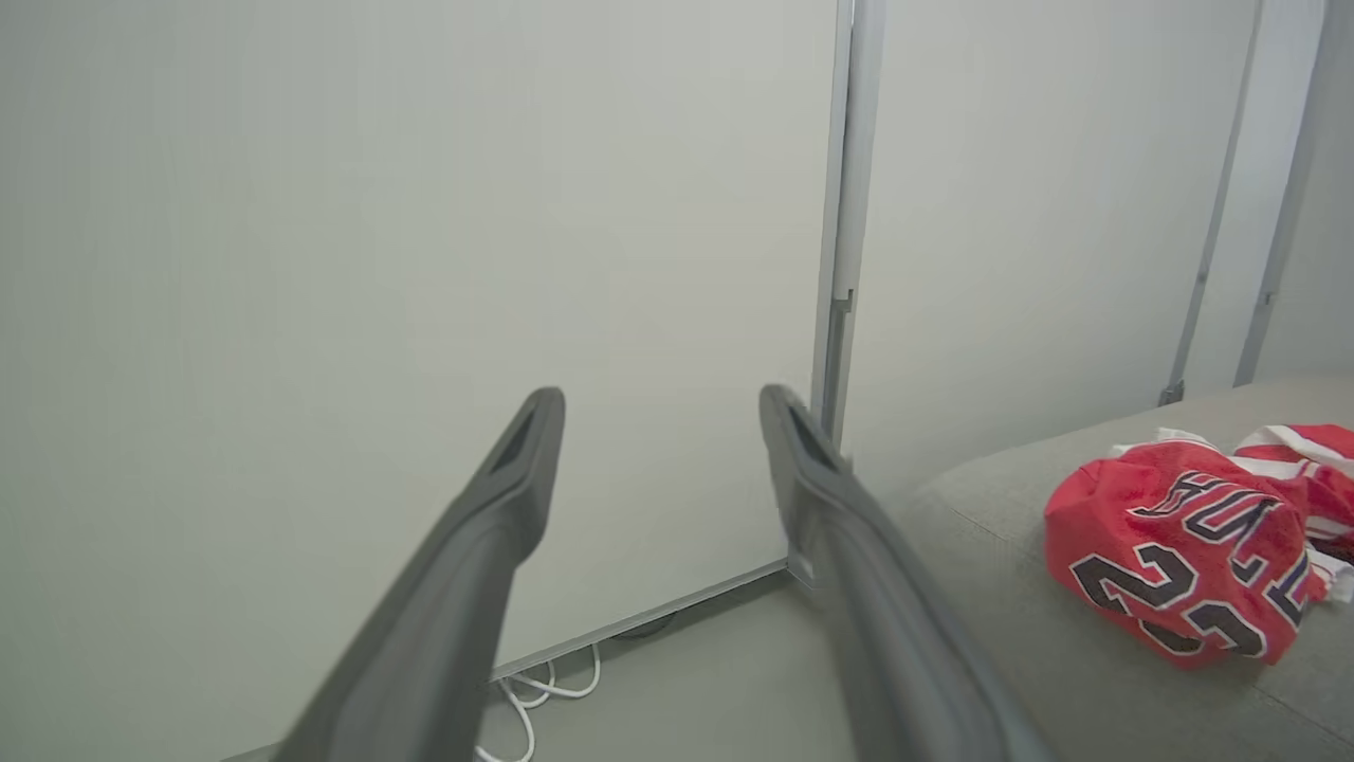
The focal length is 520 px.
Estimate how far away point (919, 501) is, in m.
0.558
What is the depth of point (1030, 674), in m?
0.405
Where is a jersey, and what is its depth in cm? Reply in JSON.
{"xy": [1173, 545], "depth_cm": 31.8}
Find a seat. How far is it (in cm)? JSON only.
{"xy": [1016, 572], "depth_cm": 43.4}
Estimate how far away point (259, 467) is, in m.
0.466
